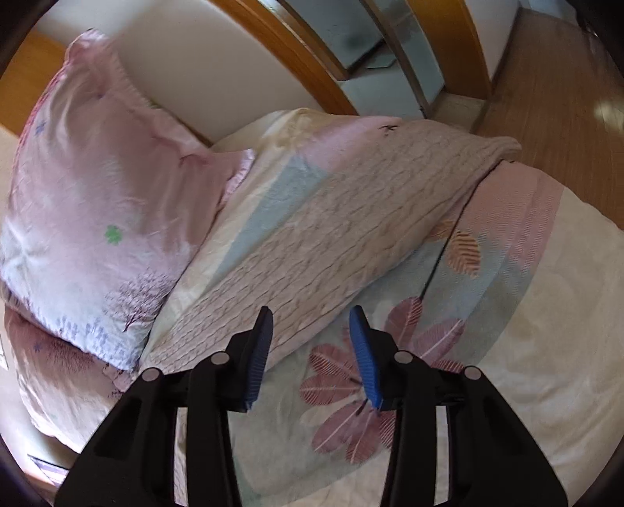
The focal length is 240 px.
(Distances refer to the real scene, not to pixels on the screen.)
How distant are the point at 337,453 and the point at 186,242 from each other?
0.889 ft

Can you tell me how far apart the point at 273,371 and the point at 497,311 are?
14.8 centimetres

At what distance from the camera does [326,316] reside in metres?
0.151

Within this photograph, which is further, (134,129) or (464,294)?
(134,129)

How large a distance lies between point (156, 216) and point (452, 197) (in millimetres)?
308

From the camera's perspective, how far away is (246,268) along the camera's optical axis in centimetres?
20.7

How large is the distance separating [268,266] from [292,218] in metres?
0.044

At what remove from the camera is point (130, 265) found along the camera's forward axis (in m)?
0.246

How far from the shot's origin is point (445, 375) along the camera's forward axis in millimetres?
71

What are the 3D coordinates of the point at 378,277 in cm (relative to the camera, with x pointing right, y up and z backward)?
(3.8, -1.2, -14.2)

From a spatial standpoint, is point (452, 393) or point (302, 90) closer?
point (452, 393)

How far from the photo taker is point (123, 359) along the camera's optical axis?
297mm

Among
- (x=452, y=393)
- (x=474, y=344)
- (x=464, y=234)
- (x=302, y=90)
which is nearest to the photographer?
(x=452, y=393)

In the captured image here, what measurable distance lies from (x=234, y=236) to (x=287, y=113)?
194 mm

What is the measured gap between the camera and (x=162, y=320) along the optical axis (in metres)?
0.271

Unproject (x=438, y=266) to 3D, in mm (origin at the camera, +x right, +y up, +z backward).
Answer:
(70, -6, -125)

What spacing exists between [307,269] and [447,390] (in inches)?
4.92

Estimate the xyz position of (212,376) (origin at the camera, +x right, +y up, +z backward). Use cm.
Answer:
(-3.3, -3.8, -6.5)

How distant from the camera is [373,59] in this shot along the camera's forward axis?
1.354 metres

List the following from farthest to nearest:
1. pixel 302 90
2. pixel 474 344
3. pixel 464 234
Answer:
pixel 302 90 → pixel 464 234 → pixel 474 344

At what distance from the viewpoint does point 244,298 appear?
7.68 inches

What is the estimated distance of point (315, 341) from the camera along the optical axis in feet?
0.495

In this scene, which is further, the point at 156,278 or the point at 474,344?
the point at 156,278
